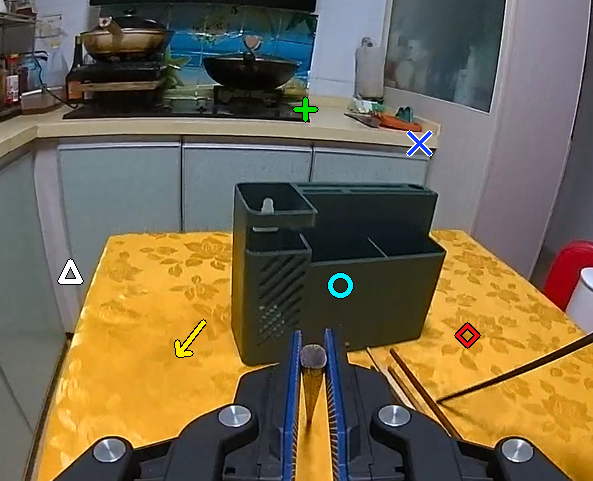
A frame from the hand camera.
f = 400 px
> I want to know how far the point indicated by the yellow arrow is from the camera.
37.9cm
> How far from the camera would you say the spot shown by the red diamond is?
45.0cm
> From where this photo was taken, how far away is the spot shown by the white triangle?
111.2cm
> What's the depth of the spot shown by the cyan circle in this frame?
36.2cm
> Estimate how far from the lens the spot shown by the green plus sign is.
141.8cm
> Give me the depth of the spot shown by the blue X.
114.6cm
